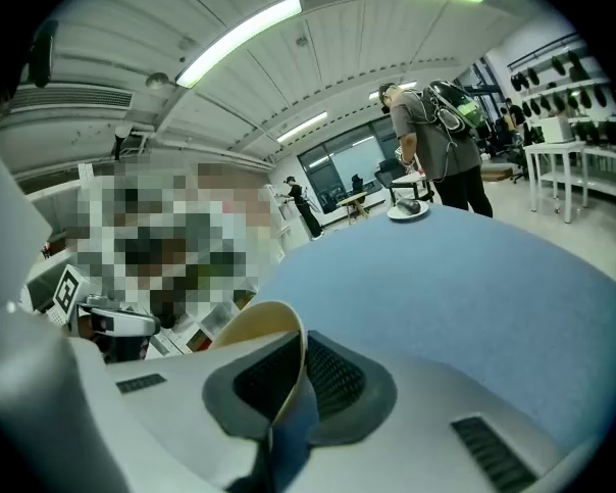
> I need the actual distance from the surface at (283, 159) to the surface at (329, 196), not the on-screen one.
A. 1.97 metres B. 1.15 metres
A
> How much distance separates the camera from the surface at (354, 147)?
A. 9.14 metres B. 4.34 metres C. 19.25 metres
B
> The surface at (327, 328) and the surface at (418, 215): which of them is farther from the lens?
A. the surface at (327, 328) B. the surface at (418, 215)
B
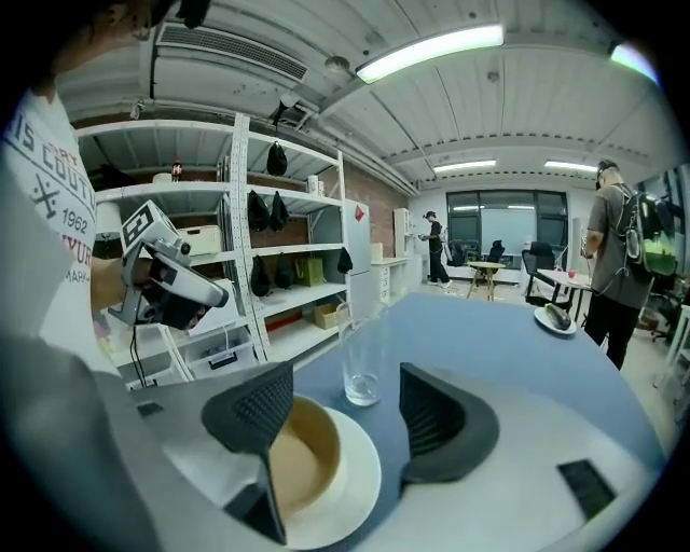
> I need the actual distance from the surface at (444, 147) to the surface at (271, 330), not the on-screen one.
A. 3.92 metres B. 6.12 metres
A
> How much distance separates the camera from the surface at (444, 147)?
A. 3.42 metres B. 2.14 metres
B
> The surface at (216, 319) and the surface at (384, 249): which of them is farther from the lens?
A. the surface at (384, 249) B. the surface at (216, 319)
A
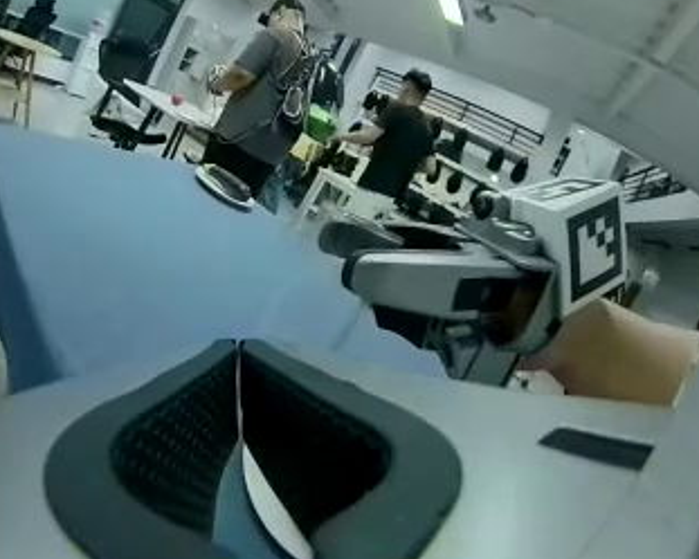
> I need the actual distance from the surface at (252, 171) to the surface at (75, 158), not the on-screen one.
A. 0.61 metres B. 2.22 metres C. 1.17 metres D. 0.32 metres
C
> How much distance separates the camera from the surface at (252, 171)?
A. 1.54 metres B. 2.75 metres
A
> The surface at (75, 322) and the surface at (55, 97): which of them is farther from the lens?
A. the surface at (75, 322) B. the surface at (55, 97)
B
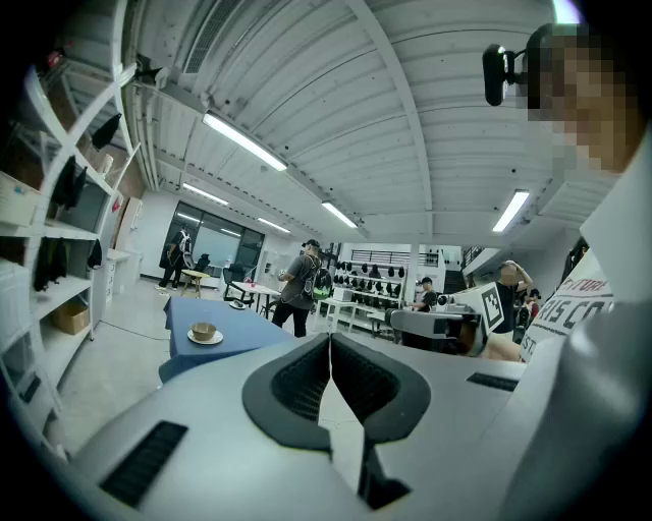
> I need the actual distance from the surface at (274, 341) to the surface at (363, 163), not the on-screen one.
A. 2.39 metres B. 0.74 metres C. 1.09 metres D. 1.61 metres
A
> How much distance separates the camera from the surface at (274, 341)?
A. 0.72 metres B. 1.51 metres
A
> The surface at (344, 258) and the surface at (459, 223): which of them is farther from the lens?
A. the surface at (344, 258) B. the surface at (459, 223)
A
